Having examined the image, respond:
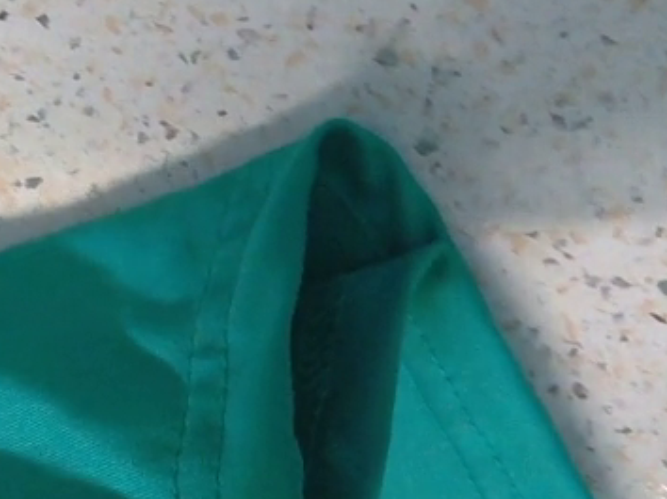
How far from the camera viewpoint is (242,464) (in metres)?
0.121

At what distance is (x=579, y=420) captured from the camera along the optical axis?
0.470ft

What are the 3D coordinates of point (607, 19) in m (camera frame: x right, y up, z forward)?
(0.047, 0.039, 0.132)

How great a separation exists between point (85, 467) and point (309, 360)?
0.048m

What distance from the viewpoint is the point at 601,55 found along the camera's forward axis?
13.3 centimetres

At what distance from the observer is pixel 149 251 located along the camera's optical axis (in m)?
0.138

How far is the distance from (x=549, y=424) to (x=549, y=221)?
0.124ft

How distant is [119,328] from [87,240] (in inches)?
0.73

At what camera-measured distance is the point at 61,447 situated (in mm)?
135

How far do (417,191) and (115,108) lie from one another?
0.060 m

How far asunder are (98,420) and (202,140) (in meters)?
0.057

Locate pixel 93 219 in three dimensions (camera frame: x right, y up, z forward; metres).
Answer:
(-0.048, 0.006, 0.146)

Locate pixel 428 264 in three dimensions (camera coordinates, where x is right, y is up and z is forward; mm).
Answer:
(16, -3, 130)

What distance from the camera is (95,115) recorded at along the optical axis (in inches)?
5.61

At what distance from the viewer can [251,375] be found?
12.3cm

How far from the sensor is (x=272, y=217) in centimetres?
12.6

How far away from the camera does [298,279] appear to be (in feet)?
0.412

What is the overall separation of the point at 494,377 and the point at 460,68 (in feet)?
0.184
